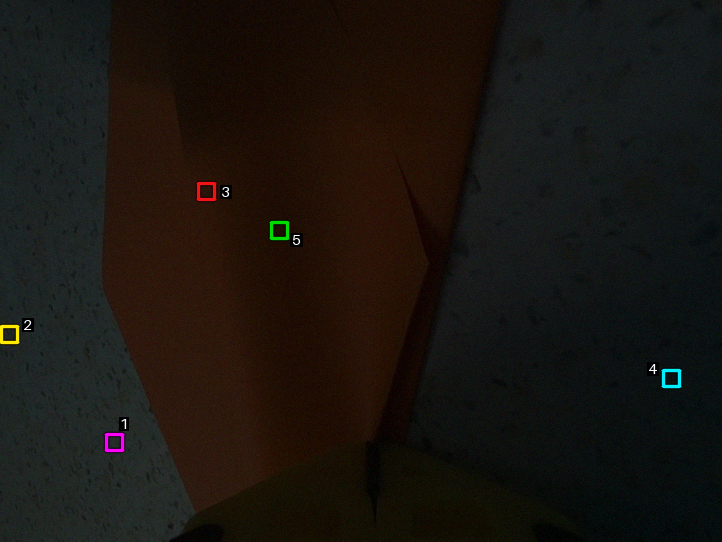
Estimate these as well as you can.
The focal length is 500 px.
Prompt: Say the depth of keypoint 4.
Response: 6.4 centimeters

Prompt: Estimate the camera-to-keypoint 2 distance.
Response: 18.4 centimeters

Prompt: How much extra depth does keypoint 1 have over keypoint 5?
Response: 5.8 centimeters

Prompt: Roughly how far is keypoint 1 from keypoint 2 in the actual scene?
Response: 7.0 centimeters

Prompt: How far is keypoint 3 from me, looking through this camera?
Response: 10.1 centimeters

